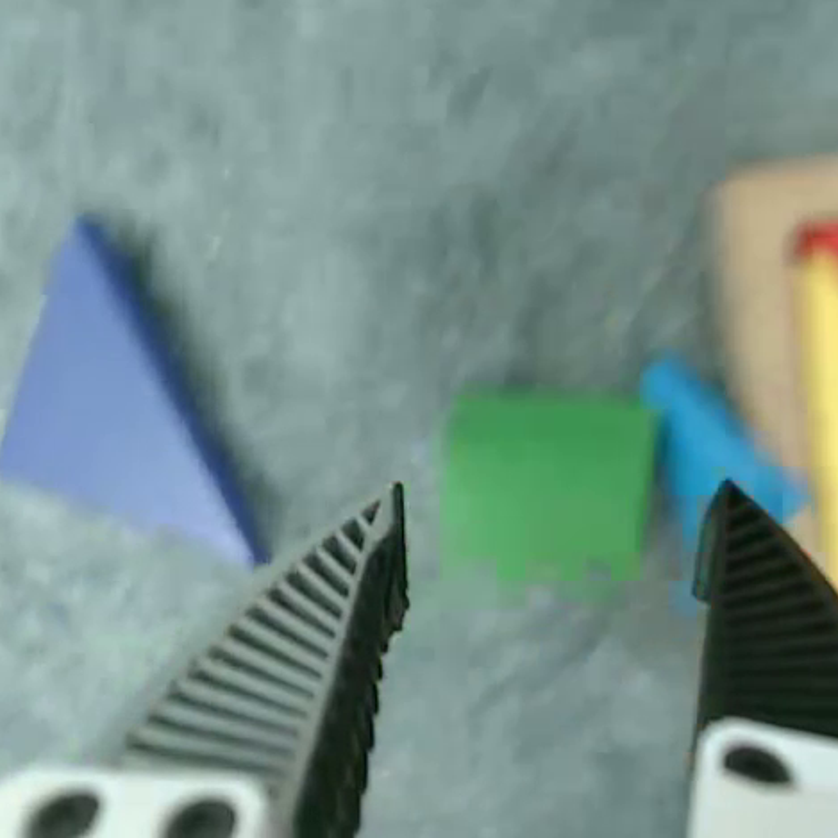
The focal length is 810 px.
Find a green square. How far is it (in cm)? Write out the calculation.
Location: (545, 488)
Endpoints: (444, 486), (649, 493)
Apparent size = √((649 - 444)² + (493 - 486)²) = 205 px
Actual size ≈ 3.2 cm
Depth = focal length · actual size / apparent size = 810 · 3.2 / 205 = 12.6 cm
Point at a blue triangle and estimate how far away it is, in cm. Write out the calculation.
Location: (106, 435)
Endpoints: (1, 474), (180, 386)
Apparent size = √((180 - 1)² + (474 - 386)²) = 199 px
Actual size ≈ 3.0 cm
Depth = focal length · actual size / apparent size = 810 · 3.0 / 199 = 12.2 cm
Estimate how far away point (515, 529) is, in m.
0.127
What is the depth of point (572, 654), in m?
0.147
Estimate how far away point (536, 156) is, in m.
0.126
